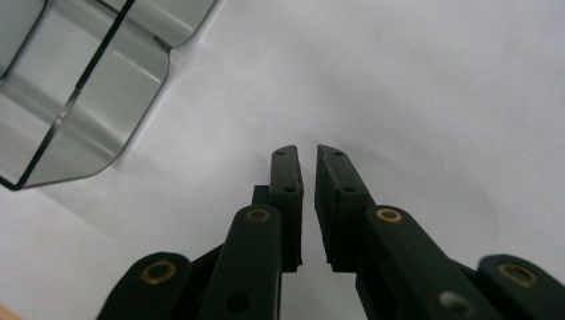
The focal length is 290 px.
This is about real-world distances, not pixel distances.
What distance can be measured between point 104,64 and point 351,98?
109 millimetres

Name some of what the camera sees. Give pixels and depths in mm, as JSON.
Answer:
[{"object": "box", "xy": [87, 100], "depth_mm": 127}]

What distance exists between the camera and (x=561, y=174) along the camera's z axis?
0.417 ft

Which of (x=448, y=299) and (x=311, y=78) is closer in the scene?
(x=448, y=299)

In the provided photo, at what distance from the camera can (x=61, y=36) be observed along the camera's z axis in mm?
126

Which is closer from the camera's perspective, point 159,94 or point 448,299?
point 448,299

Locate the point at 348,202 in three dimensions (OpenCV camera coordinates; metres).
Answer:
(0.017, 0.011, 0.075)

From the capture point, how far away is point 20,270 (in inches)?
5.20

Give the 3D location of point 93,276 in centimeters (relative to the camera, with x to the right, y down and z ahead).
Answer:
(-8.6, 5.4, 13.2)

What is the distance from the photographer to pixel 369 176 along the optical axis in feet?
0.42

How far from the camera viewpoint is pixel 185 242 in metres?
0.13

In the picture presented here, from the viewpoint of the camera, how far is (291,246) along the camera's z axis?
7.5 cm

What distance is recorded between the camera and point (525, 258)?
129 mm

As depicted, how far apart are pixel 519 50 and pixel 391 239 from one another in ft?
0.39

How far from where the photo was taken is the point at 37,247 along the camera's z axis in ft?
0.43

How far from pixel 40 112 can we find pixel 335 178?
5.22 inches

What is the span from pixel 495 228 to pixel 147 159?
0.16 metres
